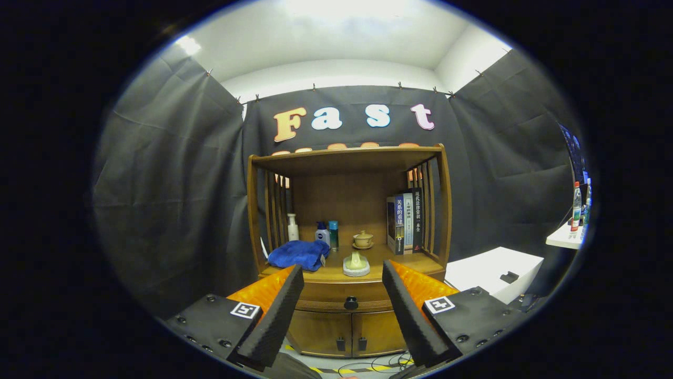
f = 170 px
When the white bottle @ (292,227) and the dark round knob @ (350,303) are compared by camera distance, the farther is the white bottle.
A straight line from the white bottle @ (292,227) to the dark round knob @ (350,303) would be 0.421 m long.
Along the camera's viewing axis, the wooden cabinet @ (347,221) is 0.785 m out.
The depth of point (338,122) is 1.254 m.
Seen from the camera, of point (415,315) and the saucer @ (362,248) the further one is the saucer @ (362,248).
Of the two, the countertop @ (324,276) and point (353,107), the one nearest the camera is the countertop @ (324,276).
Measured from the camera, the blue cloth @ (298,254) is 0.510 m away.
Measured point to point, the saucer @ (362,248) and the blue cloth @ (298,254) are 0.289 m apart.
